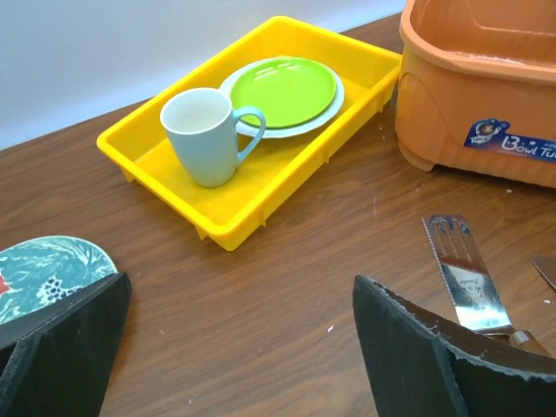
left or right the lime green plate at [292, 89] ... right
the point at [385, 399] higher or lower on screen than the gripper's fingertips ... lower
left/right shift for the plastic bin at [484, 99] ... right by 22.1 cm
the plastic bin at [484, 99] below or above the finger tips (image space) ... above
